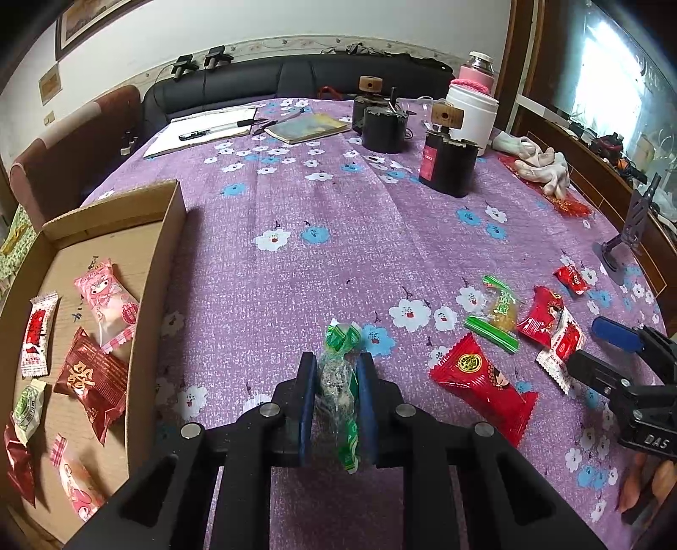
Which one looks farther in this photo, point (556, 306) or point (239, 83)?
point (239, 83)

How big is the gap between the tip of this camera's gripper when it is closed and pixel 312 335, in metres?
0.02

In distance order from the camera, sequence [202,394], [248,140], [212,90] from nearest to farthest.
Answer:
1. [202,394]
2. [248,140]
3. [212,90]

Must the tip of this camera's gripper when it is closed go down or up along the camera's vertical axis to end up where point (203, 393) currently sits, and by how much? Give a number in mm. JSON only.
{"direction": "down", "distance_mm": 20}

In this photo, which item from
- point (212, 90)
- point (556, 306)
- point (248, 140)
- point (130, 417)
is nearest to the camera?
point (130, 417)

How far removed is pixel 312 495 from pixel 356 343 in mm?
80

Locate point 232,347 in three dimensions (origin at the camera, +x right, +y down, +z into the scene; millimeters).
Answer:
(-58, 31, 137)

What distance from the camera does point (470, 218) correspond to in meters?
0.22

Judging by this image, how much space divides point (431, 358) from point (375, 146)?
271mm

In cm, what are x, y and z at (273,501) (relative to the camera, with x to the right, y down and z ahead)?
(-2.9, 9.8, 9.0)

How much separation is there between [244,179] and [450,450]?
0.28 meters

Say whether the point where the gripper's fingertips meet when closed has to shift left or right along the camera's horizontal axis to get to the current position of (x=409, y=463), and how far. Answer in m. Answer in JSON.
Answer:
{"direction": "right", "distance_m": 0.021}

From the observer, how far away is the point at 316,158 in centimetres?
27.4

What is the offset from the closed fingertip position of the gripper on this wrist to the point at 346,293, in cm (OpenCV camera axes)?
(0.8, -3.4, 3.2)

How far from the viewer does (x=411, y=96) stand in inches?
41.33

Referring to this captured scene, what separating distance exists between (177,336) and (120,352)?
0.04 metres

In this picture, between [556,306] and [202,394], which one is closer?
[202,394]

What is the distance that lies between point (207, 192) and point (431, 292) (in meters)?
0.23

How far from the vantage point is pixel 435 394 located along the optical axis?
126mm

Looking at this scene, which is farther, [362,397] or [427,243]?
[427,243]

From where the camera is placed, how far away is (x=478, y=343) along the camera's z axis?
146 mm

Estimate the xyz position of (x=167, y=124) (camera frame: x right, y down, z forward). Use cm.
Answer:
(-89.2, -89.2, 95.4)

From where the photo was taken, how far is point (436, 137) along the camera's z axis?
8.11 inches

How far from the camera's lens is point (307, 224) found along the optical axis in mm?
198

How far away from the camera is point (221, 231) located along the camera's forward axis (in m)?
0.19

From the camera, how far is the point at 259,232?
19.2 centimetres
